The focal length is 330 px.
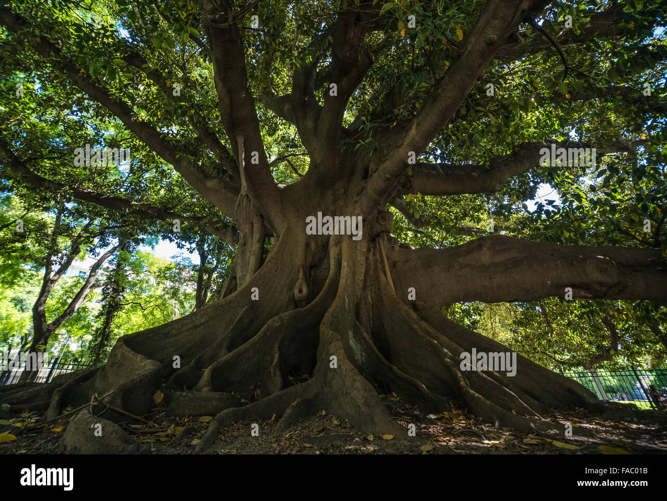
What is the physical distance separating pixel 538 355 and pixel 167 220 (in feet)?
45.1

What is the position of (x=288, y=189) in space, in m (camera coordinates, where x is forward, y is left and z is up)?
(6.26, 0.85, 1.15)

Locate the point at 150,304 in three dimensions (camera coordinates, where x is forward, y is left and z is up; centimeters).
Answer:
(1988, 1108, -329)

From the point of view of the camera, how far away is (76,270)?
3880 centimetres

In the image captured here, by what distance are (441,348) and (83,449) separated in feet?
12.6

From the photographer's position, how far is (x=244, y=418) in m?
3.23

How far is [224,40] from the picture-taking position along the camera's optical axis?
3667 millimetres

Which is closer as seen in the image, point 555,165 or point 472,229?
point 555,165

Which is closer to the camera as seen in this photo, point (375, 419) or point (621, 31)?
point (375, 419)

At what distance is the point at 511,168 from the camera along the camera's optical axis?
6.40 metres

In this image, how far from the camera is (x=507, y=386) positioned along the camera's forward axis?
421 cm

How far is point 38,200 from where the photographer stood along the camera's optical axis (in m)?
7.83

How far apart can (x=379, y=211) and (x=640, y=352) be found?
10.8 meters

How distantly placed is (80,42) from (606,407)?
835 centimetres

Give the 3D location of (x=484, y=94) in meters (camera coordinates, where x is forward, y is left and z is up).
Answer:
(4.80, -2.21, 2.28)

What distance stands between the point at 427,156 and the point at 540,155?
227 centimetres

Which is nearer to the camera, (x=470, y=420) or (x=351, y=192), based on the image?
(x=470, y=420)

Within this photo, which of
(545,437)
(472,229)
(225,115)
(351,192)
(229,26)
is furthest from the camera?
(472,229)

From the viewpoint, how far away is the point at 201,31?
5059 millimetres

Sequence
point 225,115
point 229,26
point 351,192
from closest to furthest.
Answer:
point 229,26 < point 225,115 < point 351,192

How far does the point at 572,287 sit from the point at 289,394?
4.74 m

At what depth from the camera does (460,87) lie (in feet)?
11.6

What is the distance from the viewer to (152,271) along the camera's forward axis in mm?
17110
